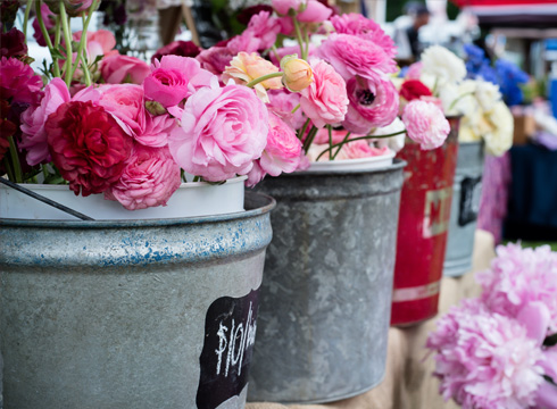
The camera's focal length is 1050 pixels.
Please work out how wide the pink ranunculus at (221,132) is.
Maybe 87mm.
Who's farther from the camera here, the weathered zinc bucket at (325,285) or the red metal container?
The farther one is the red metal container.
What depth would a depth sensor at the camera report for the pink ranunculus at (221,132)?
Approximately 884mm.
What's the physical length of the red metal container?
It comes to about 297mm.
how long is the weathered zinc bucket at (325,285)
About 262mm, I think.
